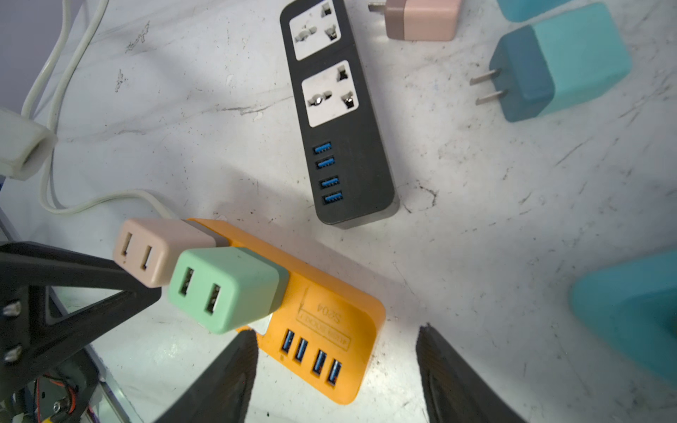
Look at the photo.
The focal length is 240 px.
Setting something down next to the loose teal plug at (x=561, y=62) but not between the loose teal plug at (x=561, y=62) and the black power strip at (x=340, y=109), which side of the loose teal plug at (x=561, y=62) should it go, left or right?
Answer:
right
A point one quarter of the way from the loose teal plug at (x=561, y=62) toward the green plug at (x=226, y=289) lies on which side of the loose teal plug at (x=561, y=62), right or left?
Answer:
left
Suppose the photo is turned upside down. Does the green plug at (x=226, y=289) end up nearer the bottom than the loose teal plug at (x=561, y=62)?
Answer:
no
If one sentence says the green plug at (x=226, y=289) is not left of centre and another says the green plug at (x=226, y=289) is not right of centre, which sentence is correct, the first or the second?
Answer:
the second
